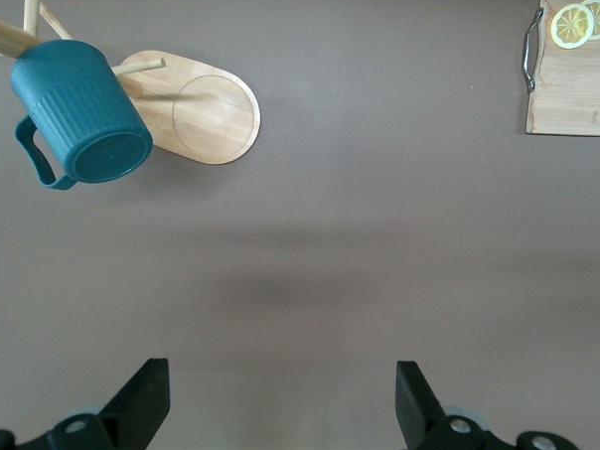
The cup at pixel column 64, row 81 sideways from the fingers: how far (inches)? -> Approximately 7.7 inches to the left.
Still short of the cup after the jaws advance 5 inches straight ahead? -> yes
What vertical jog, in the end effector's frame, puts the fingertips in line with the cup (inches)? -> 6.5 inches up.
